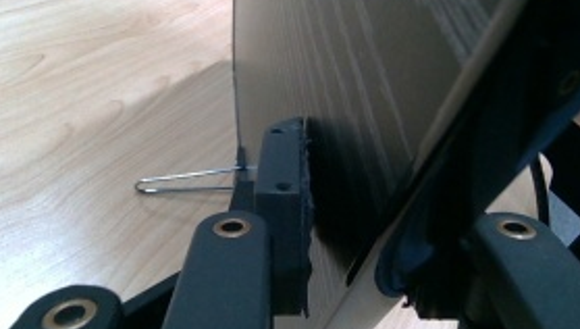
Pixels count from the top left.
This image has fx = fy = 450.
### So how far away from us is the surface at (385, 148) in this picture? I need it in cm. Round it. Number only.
7

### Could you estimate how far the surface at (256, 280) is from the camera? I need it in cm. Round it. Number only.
6

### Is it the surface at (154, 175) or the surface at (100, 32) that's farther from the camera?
surface at (100, 32)

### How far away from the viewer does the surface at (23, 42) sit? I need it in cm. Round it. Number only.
33

